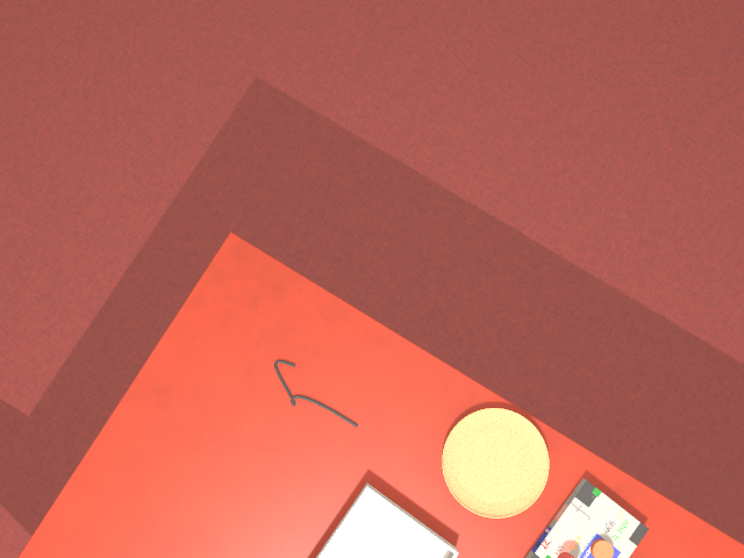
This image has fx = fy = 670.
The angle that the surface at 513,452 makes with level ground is 0 deg.
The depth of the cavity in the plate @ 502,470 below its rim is 1.1 centimetres.
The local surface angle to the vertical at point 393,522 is 90 deg.
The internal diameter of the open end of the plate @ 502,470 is 18.1 centimetres.
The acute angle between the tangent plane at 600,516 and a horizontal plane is 0 deg.
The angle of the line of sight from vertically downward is 8 deg.
